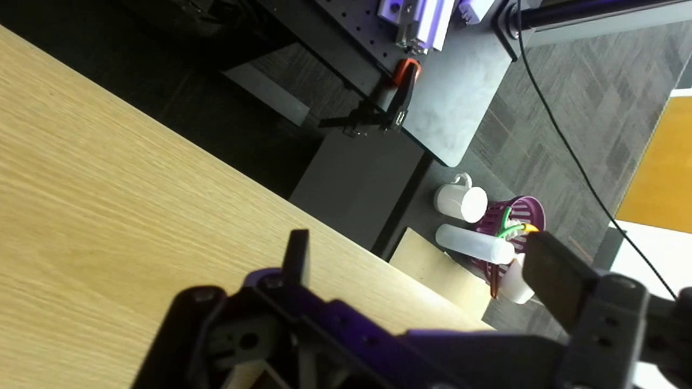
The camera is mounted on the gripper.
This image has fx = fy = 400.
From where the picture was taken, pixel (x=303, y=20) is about 48 cm away.
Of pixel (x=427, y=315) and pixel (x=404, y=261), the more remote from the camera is pixel (x=404, y=261).
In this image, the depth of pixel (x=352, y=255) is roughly 50 cm.
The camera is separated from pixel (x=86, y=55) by 104 cm.
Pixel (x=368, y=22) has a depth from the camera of 52 cm.
